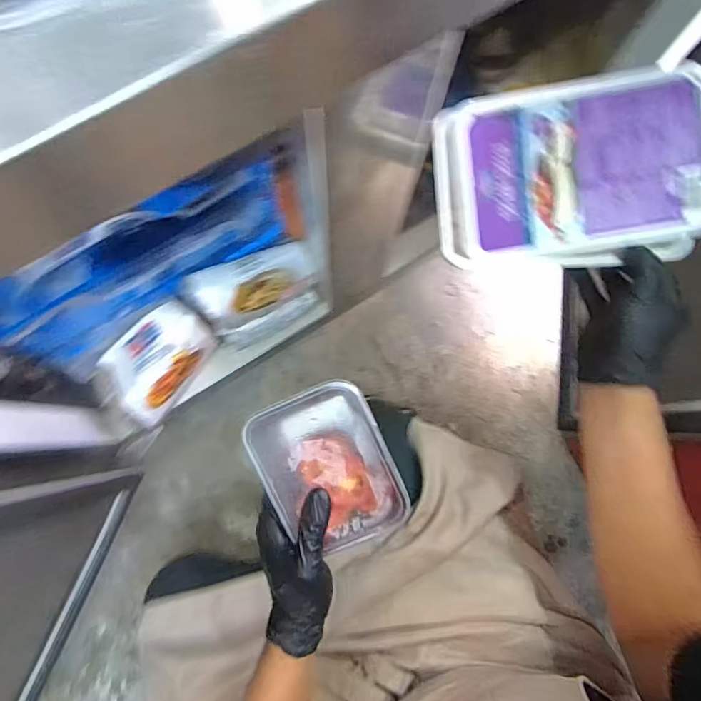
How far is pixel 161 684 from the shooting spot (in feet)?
1.755

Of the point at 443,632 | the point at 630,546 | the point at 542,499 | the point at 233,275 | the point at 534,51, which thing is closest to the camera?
the point at 630,546

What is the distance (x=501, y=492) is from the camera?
1.821 ft

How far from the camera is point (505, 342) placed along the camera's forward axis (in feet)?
3.135

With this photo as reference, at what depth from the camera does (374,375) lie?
90.7cm

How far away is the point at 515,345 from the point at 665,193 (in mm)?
539

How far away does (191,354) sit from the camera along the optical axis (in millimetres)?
654

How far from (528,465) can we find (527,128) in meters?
0.695

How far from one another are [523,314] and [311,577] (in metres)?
0.739

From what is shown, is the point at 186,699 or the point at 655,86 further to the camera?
the point at 186,699

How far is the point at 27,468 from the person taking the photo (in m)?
0.553

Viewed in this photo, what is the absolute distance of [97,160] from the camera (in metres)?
0.454

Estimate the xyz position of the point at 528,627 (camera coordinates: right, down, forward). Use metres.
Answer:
(0.192, 0.299, 0.507)

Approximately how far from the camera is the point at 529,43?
711 mm

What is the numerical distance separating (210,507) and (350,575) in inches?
18.64

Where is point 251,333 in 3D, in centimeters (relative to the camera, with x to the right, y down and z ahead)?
(-15.1, -2.7, 71.8)

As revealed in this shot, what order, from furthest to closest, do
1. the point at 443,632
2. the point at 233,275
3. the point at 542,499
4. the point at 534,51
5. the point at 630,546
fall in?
the point at 542,499 > the point at 534,51 > the point at 233,275 > the point at 443,632 > the point at 630,546

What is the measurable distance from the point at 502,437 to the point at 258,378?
505 millimetres

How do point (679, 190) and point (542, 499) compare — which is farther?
point (542, 499)

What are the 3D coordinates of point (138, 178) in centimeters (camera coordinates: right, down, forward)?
(-21.5, -17.5, 47.6)

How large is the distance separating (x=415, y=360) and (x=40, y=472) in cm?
65.0

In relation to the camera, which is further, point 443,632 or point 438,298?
point 438,298

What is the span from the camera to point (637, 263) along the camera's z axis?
427mm
